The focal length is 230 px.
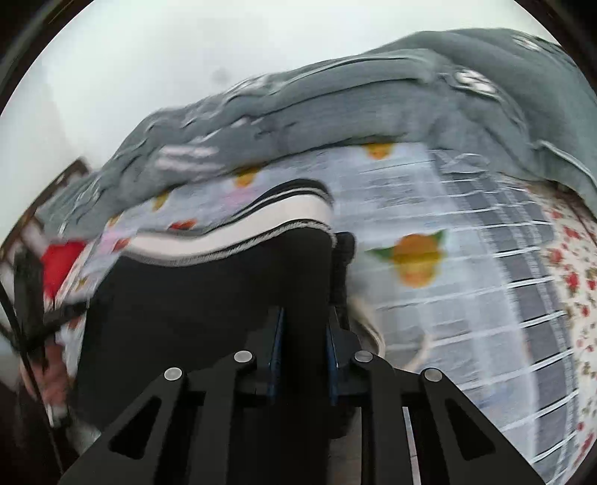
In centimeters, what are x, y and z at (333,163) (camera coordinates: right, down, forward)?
(5.0, -15.0, 35.6)

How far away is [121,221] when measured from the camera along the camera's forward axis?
1.662ft

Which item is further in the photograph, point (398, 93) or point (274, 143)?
point (274, 143)

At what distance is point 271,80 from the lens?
334 millimetres

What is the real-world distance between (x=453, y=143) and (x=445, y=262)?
223 mm

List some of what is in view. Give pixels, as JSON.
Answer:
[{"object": "pants", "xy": [209, 291]}, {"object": "floral cloth", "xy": [571, 269]}]

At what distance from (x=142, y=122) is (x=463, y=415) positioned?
74.7 cm

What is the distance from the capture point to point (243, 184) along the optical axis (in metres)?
0.40

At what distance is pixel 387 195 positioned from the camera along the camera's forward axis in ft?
0.92

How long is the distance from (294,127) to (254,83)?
0.16 m

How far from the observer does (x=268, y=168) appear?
1.302 ft

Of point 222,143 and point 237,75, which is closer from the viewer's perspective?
point 222,143

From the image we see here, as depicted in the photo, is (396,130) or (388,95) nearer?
(388,95)

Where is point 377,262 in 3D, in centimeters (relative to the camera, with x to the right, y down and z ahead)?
(7.0, 0.7, 20.7)

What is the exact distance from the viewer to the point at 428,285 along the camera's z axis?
0.17 metres

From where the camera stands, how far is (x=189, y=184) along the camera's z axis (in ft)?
1.47

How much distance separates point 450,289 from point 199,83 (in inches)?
31.56

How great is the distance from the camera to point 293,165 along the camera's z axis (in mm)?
383
